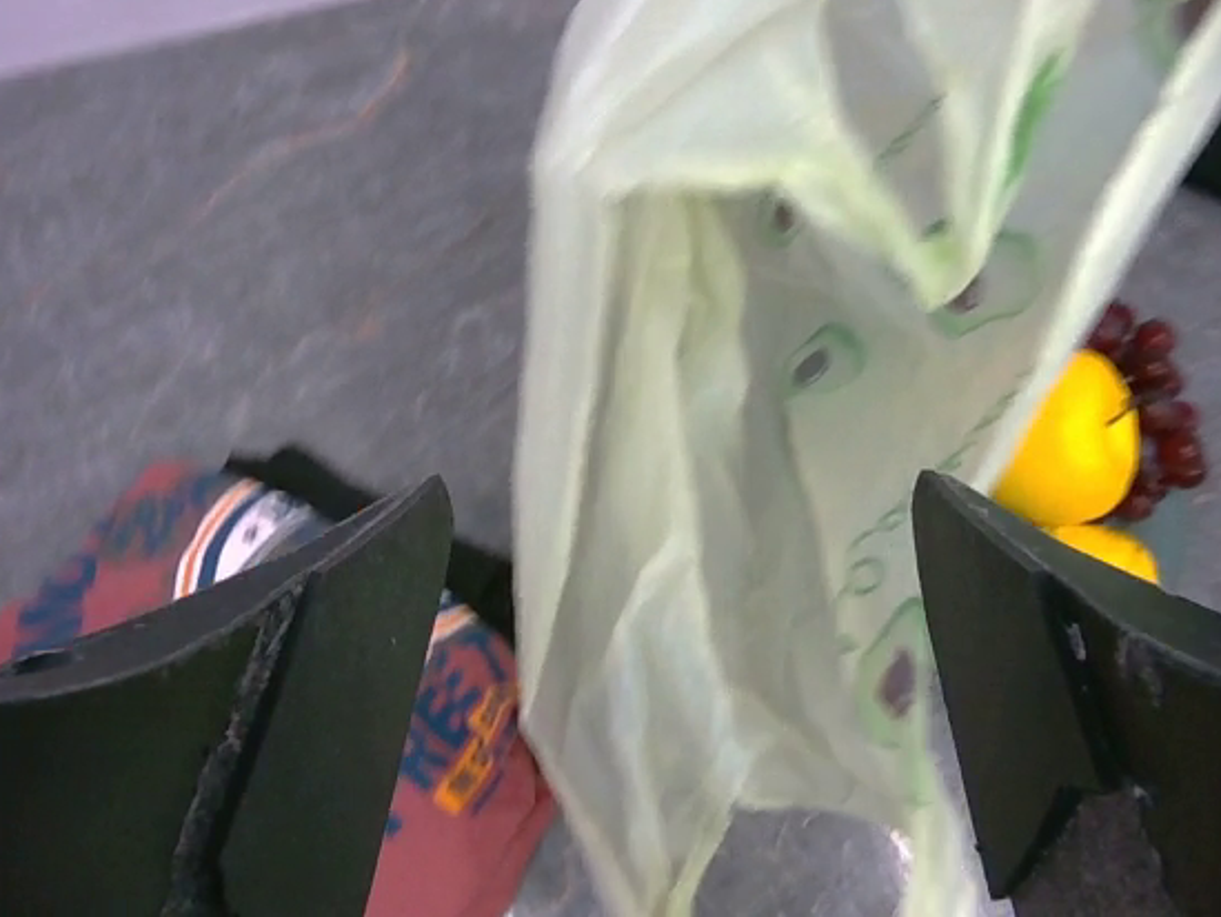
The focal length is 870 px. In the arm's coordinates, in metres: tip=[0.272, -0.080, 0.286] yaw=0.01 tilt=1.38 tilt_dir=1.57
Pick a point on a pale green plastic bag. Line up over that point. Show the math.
Pale green plastic bag: at (951, 89)
Going straight down, the gripper lands at: (650, 727)
Offset right in the image ~ 0.078 m
Offset up in the image ~ 0.138 m
Image right, in the arm's axes = (cos(yaw), sin(yaw)) = (cos(0.01), sin(0.01)) = (1.000, 0.010)
Image up, in the arm's axes = (-sin(yaw), cos(yaw)) = (-0.010, 1.000)
Move = offset right * image right + offset up * image up = 0.078 * (1.000, 0.010) + 0.138 * (-0.010, 1.000) = (0.077, 0.139) m
New position = tip + move = (0.272, -0.080) + (0.077, 0.139) = (0.349, 0.059) m
Length of the move = sqrt(0.077**2 + 0.139**2) = 0.159 m
Lined up before the move (within 0.02 m)? 0.159 >= 0.02, so no
